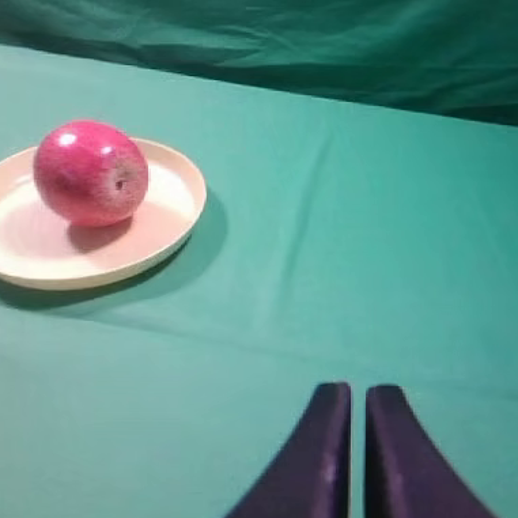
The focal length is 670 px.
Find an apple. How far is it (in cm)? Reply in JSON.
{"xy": [90, 170], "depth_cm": 48.7}
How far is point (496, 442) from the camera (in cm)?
41.7
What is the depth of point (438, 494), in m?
0.082
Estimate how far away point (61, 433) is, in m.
0.403
